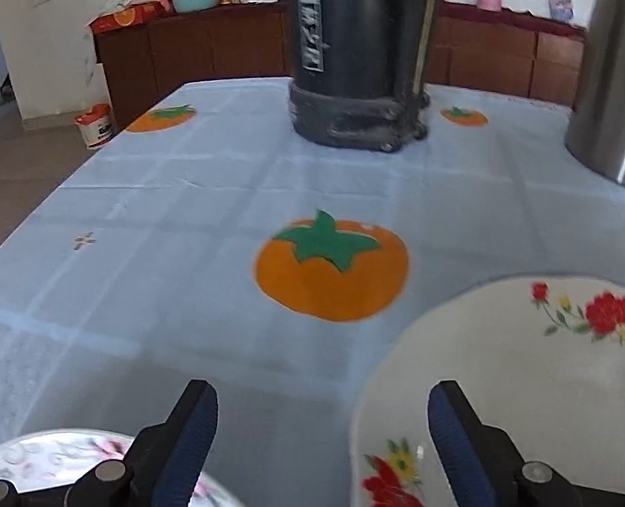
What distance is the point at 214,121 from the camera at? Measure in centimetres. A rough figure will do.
43 centimetres

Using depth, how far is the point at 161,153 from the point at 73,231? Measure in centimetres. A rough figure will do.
13 centimetres

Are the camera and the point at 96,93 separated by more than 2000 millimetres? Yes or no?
Yes

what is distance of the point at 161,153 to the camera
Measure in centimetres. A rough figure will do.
38 centimetres

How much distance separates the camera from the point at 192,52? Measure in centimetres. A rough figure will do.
202 centimetres

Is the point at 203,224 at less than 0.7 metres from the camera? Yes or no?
Yes

